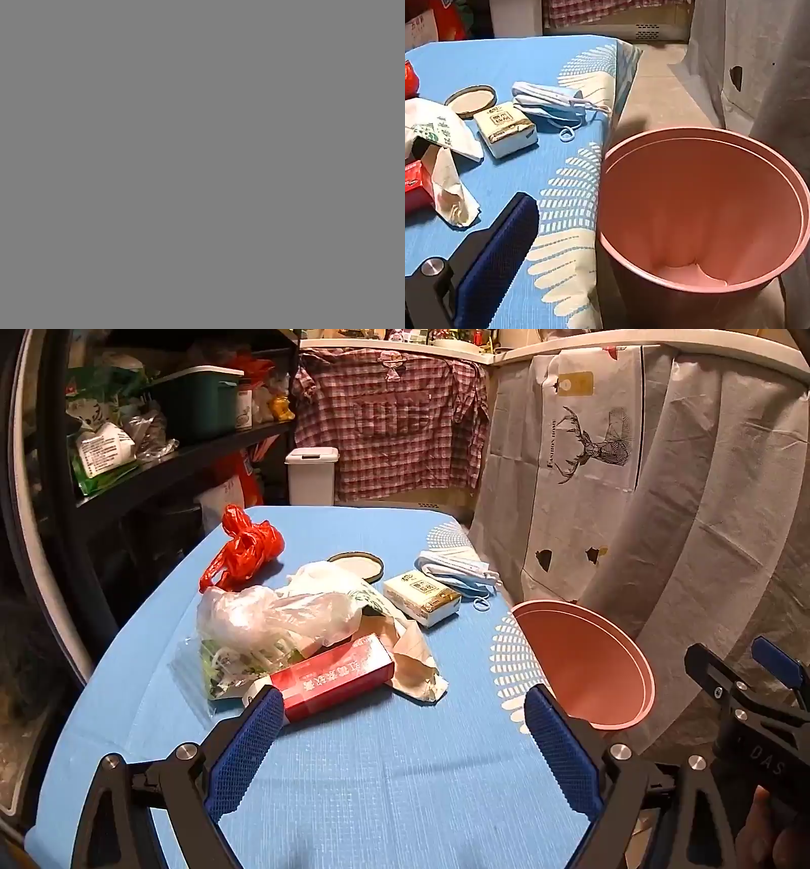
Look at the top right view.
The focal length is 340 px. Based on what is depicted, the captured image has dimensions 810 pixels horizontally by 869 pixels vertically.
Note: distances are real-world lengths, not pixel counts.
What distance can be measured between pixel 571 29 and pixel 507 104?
1093 mm

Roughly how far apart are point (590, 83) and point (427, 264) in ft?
1.37

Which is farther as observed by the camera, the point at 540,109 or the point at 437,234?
the point at 540,109

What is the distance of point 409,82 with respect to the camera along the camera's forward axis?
43.1cm

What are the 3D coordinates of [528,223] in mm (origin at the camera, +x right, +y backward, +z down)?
(-27, -113, 20)

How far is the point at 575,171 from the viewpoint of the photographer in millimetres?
331

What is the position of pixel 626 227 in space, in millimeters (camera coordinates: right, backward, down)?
(25, -483, 91)

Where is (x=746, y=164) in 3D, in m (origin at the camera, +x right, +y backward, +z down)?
(0.185, -0.427, 0.004)

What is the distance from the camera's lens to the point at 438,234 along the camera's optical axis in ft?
0.91

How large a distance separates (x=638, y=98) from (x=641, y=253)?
0.63 meters

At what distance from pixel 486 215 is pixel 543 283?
9.2cm

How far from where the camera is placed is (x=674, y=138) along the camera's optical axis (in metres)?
0.45

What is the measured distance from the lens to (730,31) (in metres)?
0.66

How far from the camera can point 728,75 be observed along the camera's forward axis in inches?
28.18

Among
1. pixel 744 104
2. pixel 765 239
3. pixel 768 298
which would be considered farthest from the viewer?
pixel 744 104

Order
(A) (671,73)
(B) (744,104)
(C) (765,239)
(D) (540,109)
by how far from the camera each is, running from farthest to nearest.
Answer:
(A) (671,73) > (B) (744,104) > (C) (765,239) > (D) (540,109)

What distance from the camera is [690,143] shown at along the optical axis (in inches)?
17.71

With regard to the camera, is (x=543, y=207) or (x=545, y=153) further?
(x=545, y=153)

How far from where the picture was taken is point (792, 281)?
0.47 meters

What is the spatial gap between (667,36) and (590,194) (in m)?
1.28

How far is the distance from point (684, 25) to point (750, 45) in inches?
33.90

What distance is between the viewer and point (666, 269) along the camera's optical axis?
590 mm

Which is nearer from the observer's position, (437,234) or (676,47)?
(437,234)
